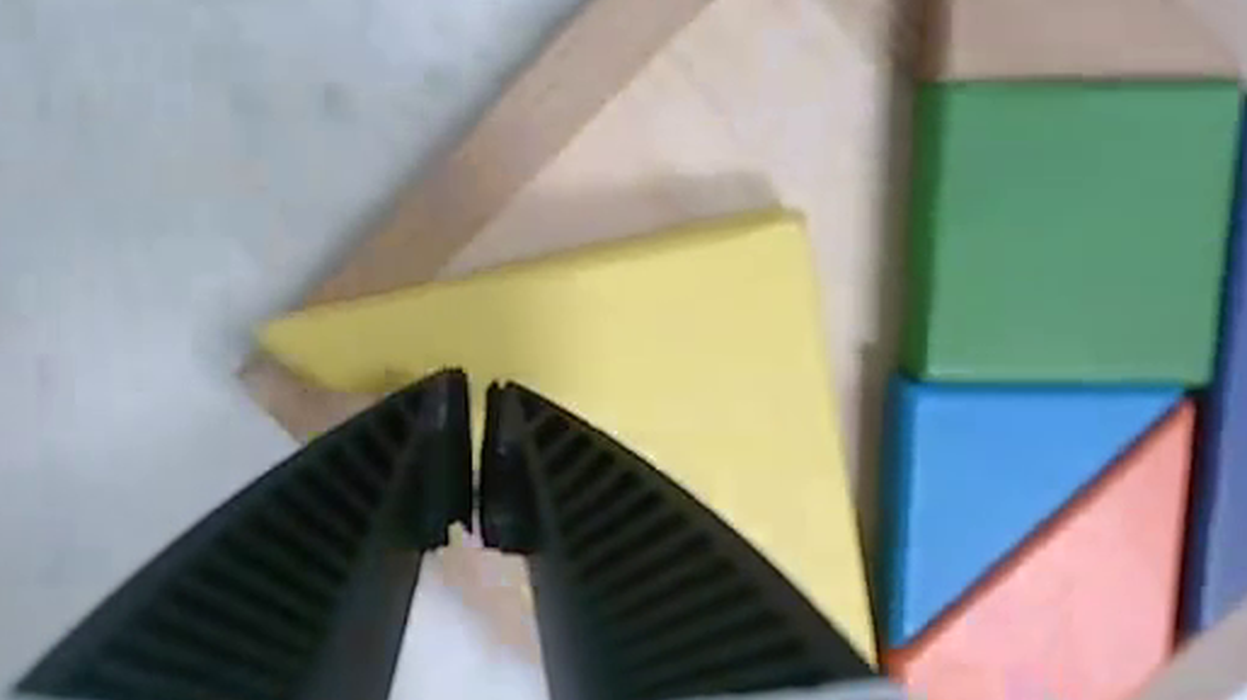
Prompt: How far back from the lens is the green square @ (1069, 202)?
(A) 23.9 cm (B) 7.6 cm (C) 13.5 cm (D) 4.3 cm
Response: C

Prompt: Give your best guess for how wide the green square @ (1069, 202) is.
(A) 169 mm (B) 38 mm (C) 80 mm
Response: B

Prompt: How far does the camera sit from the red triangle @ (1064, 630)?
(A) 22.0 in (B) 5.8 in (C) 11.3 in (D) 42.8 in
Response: B

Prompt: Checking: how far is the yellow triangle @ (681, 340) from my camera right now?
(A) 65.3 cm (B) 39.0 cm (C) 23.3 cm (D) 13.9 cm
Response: D

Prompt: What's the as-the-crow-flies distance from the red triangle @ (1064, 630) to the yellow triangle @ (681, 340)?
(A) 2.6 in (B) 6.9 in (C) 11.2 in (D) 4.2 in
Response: A

